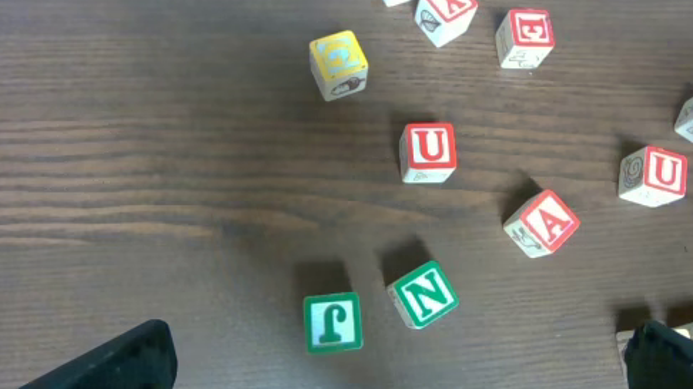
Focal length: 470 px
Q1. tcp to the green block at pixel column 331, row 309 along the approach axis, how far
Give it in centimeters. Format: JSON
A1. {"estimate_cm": 12.6}

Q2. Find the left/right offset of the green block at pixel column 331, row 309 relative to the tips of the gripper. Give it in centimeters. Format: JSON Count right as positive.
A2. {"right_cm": -3.5}

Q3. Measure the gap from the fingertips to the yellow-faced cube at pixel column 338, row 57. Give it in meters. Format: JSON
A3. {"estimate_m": 0.234}

